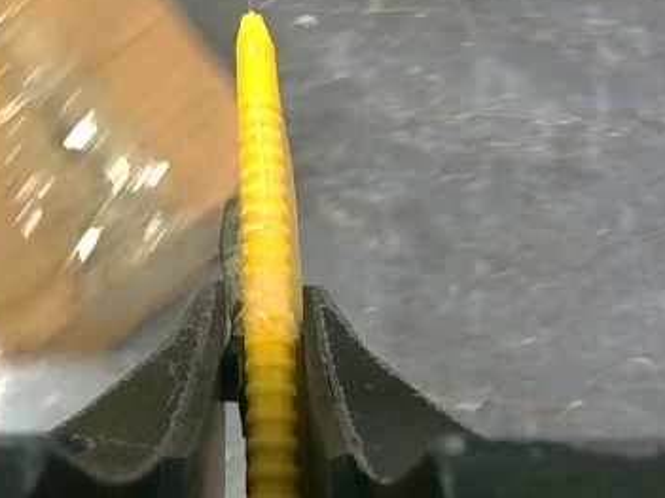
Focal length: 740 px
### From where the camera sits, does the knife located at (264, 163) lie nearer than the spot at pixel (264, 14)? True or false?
true

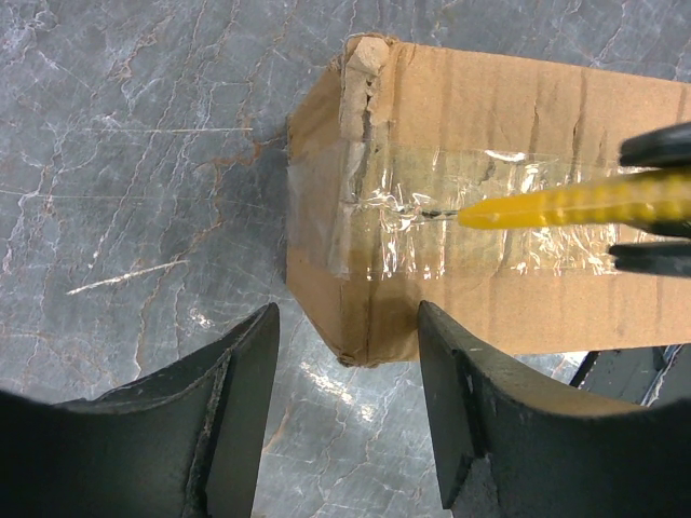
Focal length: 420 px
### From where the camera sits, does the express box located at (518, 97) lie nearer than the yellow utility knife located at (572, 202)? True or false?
false

